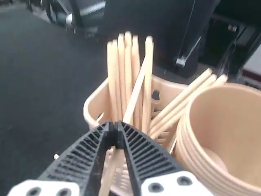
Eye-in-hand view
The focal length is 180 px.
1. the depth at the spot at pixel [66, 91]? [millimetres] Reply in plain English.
The distance from the camera to the spot at pixel [66, 91] is 340mm.
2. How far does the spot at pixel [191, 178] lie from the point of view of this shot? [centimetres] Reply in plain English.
From where the picture was taken, the spot at pixel [191, 178] is about 7.6cm away.
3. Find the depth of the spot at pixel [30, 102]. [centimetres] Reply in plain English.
From where the picture was taken, the spot at pixel [30, 102] is about 31.6cm away.
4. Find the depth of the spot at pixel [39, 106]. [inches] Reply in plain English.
From the viewpoint of this photo, the spot at pixel [39, 106] is 12.3in away.
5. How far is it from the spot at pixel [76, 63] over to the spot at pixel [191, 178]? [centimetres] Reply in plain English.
The distance from the spot at pixel [76, 63] to the spot at pixel [191, 178] is 35.6cm.
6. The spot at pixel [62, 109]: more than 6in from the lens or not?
yes
